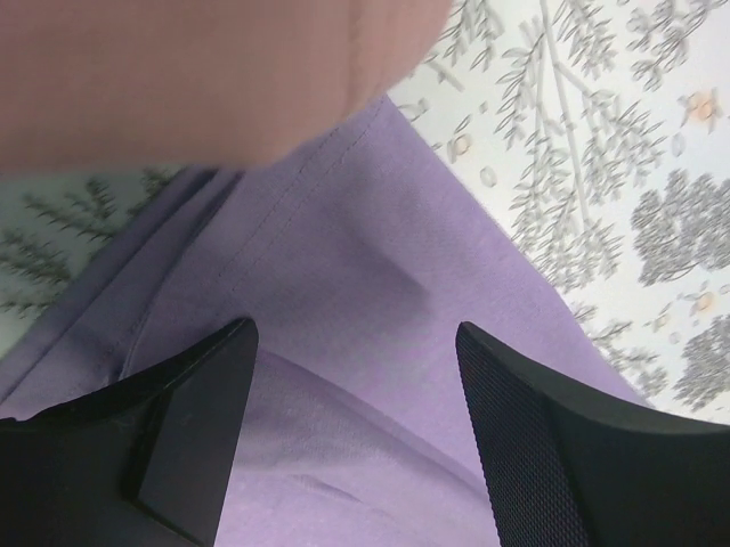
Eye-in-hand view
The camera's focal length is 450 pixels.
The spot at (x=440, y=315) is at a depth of 17.0 centimeters.
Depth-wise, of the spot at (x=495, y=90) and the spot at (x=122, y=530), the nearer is the spot at (x=122, y=530).
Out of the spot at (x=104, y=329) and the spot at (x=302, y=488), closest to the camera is the spot at (x=104, y=329).
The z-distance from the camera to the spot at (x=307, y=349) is 15.8 centimeters.
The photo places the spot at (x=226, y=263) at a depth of 14.1 centimeters.
